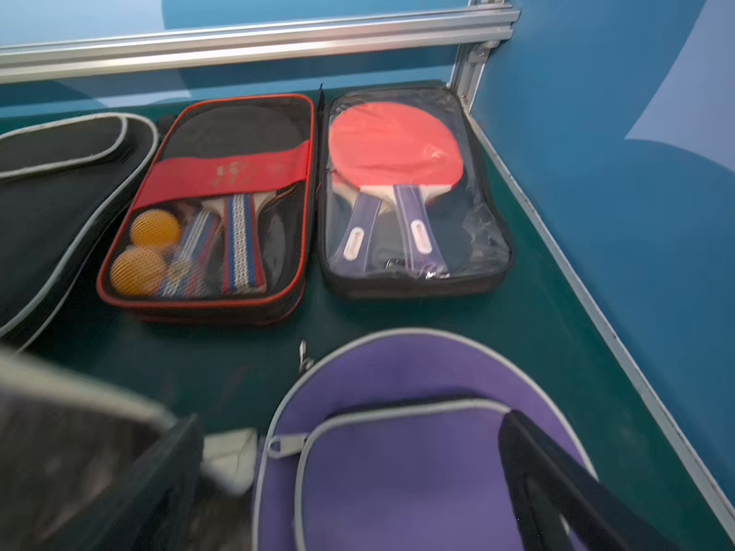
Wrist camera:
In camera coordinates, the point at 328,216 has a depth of 284 mm.
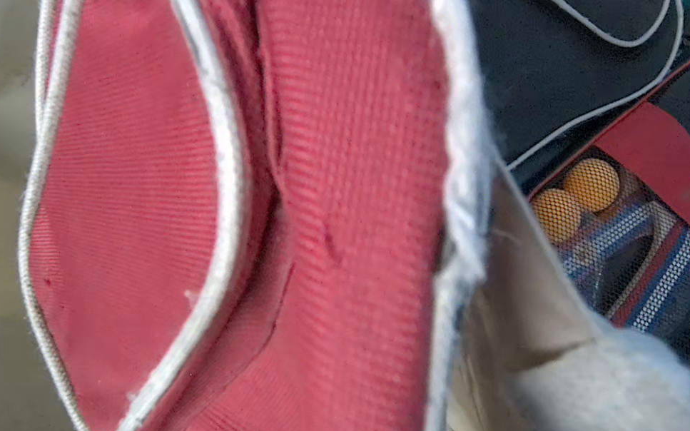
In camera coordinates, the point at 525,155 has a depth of 362 mm.
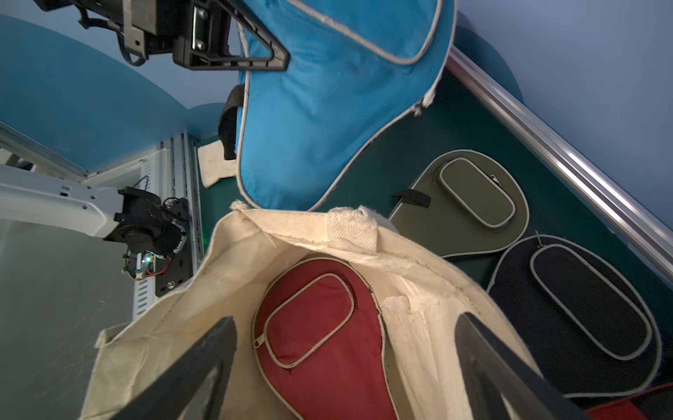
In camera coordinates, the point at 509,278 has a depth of 378 mm.
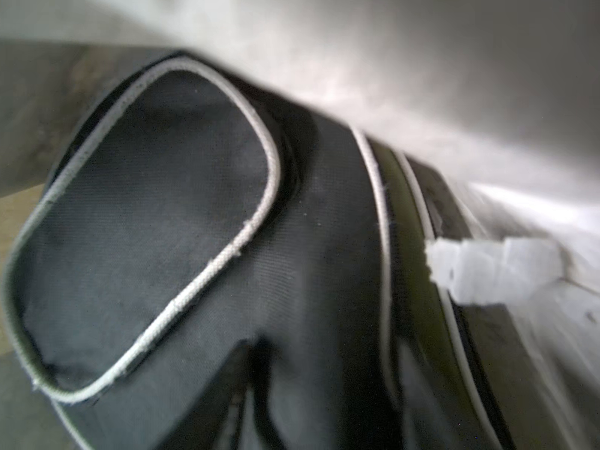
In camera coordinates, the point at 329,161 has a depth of 90 mm.
